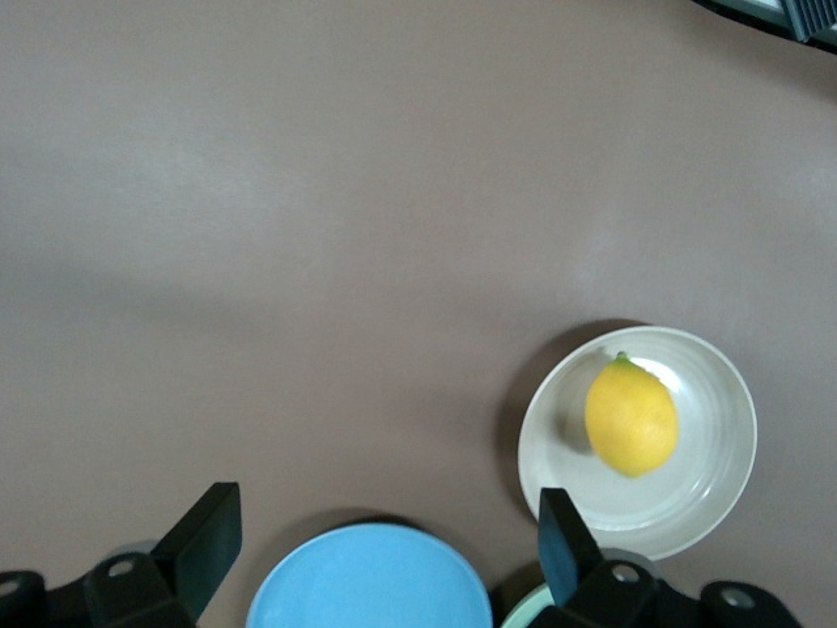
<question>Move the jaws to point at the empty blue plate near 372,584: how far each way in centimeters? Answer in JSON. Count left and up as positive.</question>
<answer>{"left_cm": 3.3, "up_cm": -18.2}</answer>
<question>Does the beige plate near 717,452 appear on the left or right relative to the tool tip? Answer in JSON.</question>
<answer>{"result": "right"}</answer>
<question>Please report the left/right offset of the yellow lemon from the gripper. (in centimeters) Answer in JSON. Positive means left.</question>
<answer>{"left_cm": -15.9}</answer>
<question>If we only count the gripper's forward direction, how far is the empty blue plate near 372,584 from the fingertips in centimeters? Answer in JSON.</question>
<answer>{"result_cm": 24.4}</answer>
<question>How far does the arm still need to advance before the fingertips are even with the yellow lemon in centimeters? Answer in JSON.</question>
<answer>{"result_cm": 19.4}</answer>
